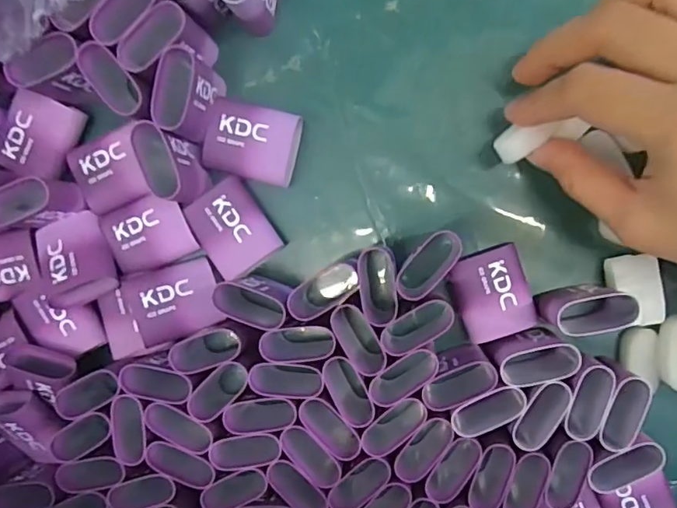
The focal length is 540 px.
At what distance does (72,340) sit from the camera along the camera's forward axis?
0.923 feet

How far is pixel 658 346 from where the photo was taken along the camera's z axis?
246 millimetres

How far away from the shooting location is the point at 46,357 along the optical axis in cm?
27.9

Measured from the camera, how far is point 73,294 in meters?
0.27

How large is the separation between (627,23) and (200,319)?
0.22 m

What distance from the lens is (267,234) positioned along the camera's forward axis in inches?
10.65

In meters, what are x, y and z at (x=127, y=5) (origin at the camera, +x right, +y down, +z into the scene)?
(-0.090, -0.104, 0.249)

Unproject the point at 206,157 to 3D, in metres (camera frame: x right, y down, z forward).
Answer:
(-0.062, -0.044, 0.268)

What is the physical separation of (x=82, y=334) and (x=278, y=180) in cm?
12.9

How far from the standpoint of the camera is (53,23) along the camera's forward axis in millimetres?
248

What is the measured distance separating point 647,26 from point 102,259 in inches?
9.84

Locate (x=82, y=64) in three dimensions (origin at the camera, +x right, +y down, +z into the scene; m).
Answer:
(-0.109, -0.079, 0.248)

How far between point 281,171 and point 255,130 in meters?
0.02

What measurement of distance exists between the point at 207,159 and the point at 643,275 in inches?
8.41

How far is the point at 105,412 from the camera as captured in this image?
0.836 ft

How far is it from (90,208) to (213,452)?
0.14 meters

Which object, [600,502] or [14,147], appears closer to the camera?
[600,502]

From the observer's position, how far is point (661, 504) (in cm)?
24.6

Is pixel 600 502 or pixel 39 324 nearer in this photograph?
pixel 600 502

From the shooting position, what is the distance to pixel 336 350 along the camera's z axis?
23.8 centimetres

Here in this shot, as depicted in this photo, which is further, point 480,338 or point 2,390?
point 2,390
